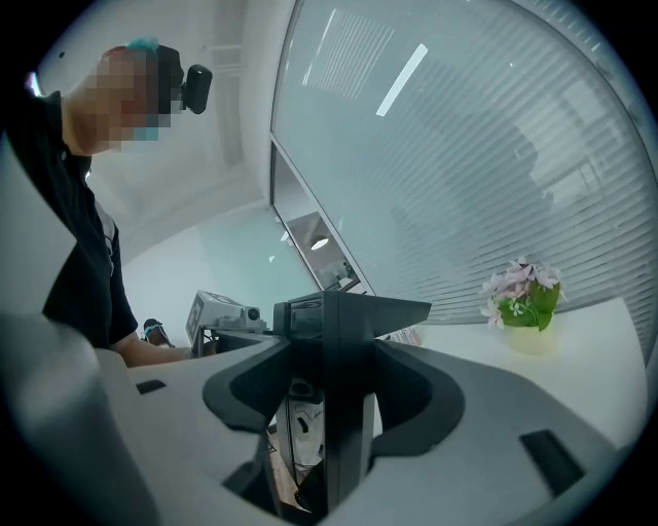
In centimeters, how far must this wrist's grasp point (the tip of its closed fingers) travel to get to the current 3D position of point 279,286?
154.8

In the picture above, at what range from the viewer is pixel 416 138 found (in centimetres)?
33.1

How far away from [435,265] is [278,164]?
143.5cm

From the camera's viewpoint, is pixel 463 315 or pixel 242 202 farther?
pixel 242 202

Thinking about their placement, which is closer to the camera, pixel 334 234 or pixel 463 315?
pixel 463 315

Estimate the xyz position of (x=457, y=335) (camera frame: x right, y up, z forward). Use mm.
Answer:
(414, -244, 394)

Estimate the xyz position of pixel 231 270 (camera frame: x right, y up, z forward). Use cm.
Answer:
(-102.8, -10.4, 146.9)

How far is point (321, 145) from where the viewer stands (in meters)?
0.638

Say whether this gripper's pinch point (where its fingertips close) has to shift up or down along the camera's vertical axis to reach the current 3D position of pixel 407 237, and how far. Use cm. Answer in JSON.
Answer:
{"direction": "up", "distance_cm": 13.5}

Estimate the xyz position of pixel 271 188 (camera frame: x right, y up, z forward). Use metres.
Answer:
(-0.620, 0.775, 1.518)

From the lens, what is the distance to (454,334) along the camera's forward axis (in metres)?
0.405

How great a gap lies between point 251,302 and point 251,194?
1.397m

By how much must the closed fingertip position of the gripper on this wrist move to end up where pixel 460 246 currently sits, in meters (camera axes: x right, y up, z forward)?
(0.385, 0.096, 0.266)

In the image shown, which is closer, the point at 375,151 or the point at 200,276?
the point at 375,151

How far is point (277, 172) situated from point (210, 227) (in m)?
1.014

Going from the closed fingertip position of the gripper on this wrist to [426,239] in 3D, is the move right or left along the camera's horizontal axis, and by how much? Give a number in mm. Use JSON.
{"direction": "right", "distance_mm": 322}

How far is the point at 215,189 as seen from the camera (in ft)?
5.823

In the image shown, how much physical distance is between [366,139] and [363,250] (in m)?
0.473

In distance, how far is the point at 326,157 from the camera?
0.651 m

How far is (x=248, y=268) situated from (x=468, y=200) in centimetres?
173.1

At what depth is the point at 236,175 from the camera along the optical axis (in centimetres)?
191.0

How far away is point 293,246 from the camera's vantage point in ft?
5.617

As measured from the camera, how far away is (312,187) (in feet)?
2.802

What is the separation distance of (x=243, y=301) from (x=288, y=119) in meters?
1.565

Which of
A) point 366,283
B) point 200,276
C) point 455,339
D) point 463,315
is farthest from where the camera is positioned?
point 200,276

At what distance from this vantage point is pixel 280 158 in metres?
1.181

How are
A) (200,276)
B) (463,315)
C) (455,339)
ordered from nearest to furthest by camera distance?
(455,339) < (463,315) < (200,276)
